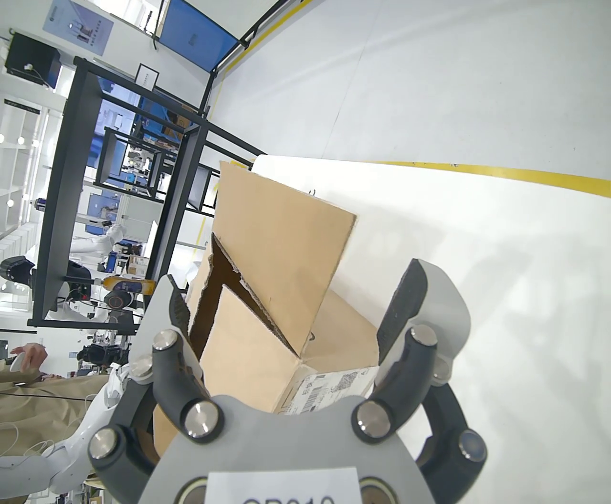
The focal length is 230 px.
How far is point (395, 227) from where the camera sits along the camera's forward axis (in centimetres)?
30.4

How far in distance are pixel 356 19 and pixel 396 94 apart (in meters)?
0.863

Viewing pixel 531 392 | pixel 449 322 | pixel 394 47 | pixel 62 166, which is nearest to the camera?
pixel 449 322

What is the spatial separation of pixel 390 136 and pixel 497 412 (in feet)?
3.606

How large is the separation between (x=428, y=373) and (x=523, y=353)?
20.6 cm

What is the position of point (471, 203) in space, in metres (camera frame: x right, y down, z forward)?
(0.185, -0.055, 0.237)

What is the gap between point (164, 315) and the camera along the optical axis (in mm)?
89

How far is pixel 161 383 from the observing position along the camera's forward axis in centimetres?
6.5

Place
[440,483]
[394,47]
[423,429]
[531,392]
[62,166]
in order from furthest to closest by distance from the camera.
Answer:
1. [394,47]
2. [62,166]
3. [423,429]
4. [531,392]
5. [440,483]

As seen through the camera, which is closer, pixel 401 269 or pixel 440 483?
pixel 440 483

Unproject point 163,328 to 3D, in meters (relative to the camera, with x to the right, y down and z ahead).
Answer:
(-0.050, 0.027, 0.084)

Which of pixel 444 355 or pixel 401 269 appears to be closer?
pixel 444 355

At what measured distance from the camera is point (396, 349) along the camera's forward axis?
2.85 inches

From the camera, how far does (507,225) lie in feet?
0.686

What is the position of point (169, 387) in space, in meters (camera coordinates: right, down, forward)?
(-0.036, 0.037, 0.063)

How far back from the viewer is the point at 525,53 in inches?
26.38

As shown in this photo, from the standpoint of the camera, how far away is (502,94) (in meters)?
0.713

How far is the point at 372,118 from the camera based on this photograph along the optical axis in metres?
1.127

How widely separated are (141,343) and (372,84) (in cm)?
151.5

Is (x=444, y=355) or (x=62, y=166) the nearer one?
(x=444, y=355)

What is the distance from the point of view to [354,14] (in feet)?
4.589

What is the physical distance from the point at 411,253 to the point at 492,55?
3.488ft
